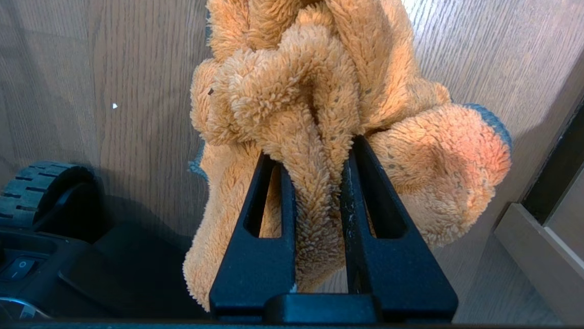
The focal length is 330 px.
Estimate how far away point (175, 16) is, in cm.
35.9
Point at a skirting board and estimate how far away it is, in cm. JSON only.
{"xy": [576, 293], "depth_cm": 31.6}
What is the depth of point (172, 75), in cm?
38.6
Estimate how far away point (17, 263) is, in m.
0.300
